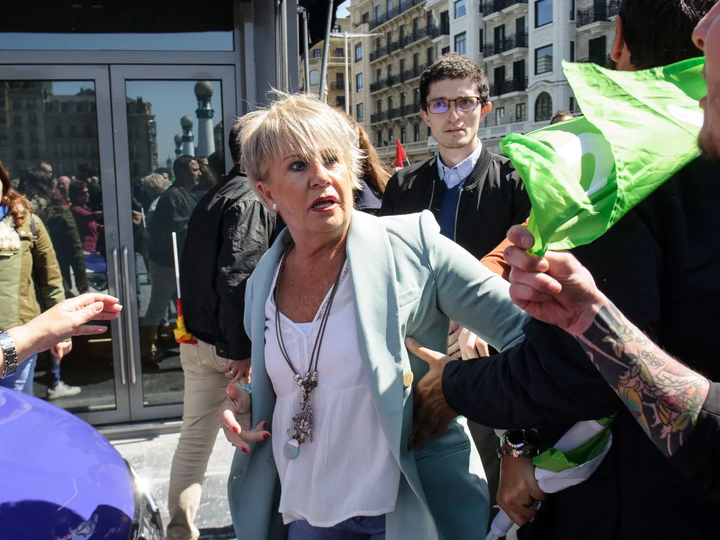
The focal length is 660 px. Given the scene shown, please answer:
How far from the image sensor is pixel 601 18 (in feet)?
133

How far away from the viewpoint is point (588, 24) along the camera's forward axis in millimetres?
41248

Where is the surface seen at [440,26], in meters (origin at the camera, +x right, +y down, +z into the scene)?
(7.06, -21.27, 57.91)

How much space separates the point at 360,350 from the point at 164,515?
262 cm

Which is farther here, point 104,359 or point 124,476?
point 104,359

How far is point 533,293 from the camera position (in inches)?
41.9

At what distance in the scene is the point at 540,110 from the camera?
44.3m

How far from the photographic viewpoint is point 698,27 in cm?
96

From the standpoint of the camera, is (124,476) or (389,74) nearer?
(124,476)

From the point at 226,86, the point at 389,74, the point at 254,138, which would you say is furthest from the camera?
the point at 389,74

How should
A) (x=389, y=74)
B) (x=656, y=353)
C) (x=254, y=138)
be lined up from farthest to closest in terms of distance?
(x=389, y=74) > (x=254, y=138) > (x=656, y=353)

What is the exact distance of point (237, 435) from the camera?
1956mm

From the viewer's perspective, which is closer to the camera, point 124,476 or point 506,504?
point 506,504

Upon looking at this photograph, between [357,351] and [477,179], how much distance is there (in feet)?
4.86

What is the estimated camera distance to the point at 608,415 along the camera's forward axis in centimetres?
125

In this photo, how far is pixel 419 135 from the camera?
61015 millimetres

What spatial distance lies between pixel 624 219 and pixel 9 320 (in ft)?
13.5

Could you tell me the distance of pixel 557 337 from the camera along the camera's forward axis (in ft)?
3.94

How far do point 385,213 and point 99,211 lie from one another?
8.23 feet

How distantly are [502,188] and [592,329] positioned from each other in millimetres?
2037

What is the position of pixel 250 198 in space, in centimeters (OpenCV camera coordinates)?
(-54, -36, 330)

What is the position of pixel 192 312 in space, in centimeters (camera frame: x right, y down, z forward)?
(-88, 23, 351)

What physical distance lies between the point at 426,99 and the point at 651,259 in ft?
7.88
